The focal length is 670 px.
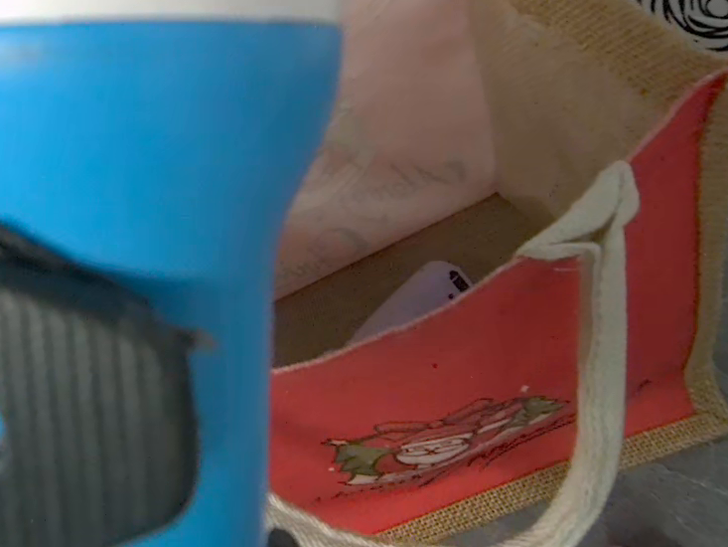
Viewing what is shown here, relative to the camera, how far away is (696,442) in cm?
41.7

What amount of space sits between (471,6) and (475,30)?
0.057 ft

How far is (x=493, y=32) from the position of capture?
37.8 cm

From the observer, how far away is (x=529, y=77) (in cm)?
34.9

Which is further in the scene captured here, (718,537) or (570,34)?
(718,537)

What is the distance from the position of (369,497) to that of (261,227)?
0.350 metres

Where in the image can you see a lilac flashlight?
(423, 290)

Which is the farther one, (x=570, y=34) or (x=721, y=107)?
(x=570, y=34)

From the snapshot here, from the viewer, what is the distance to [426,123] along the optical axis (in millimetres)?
451

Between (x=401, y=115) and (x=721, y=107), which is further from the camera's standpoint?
(x=401, y=115)

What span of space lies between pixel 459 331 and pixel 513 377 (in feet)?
0.188

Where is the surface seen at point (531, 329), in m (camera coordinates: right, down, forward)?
(0.048, 0.015, 0.250)

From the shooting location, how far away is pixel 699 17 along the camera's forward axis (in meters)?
0.568

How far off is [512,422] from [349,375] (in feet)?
0.417

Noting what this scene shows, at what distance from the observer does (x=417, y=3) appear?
382 millimetres

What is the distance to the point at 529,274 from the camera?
0.736 ft

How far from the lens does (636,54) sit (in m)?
0.262

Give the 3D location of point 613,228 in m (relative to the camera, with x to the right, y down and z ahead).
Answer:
(0.062, -0.013, 0.219)
